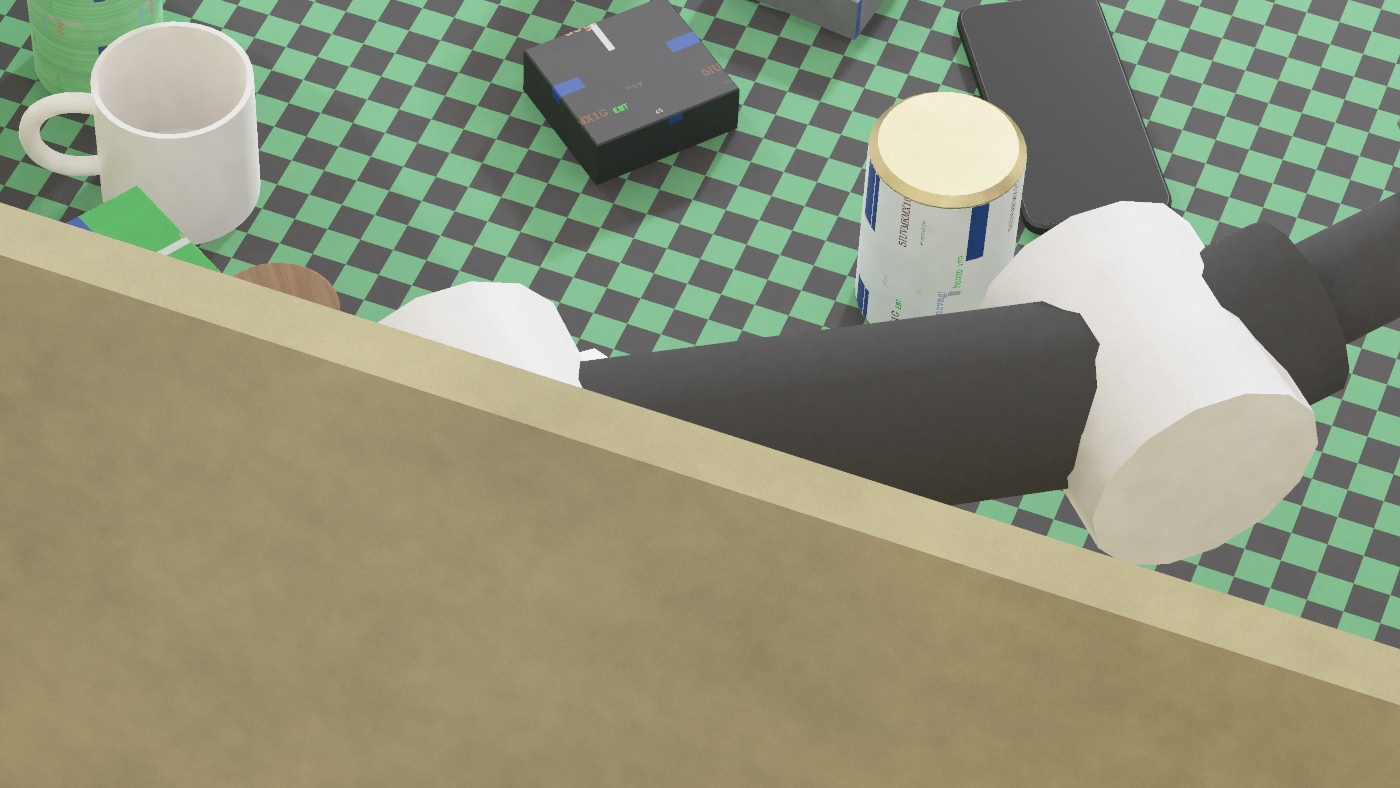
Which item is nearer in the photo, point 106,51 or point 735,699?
point 735,699

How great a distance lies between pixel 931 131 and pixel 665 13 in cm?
21.2

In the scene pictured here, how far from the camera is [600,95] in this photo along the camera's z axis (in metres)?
2.16

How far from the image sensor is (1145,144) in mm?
2185

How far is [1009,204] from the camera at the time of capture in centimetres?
203.9

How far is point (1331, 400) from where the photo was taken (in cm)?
209.3

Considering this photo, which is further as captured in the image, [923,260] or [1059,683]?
[923,260]

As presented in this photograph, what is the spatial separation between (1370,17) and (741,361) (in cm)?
73.2

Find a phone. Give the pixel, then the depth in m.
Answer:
(1063, 106), 2.200 m

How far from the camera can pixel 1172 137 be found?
7.219 ft

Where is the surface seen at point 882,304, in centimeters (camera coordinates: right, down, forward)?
(8.7, -4.3, 208.8)

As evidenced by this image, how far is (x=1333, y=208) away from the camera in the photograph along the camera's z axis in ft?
7.13

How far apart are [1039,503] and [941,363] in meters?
0.41

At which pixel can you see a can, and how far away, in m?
(937, 206), 2.021 m

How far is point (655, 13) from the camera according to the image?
2.20 metres

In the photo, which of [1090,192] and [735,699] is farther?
[1090,192]

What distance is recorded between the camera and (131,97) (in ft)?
7.04

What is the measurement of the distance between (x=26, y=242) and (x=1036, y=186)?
0.86 metres

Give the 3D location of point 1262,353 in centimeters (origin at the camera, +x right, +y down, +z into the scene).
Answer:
(21.4, -1.5, 166.8)
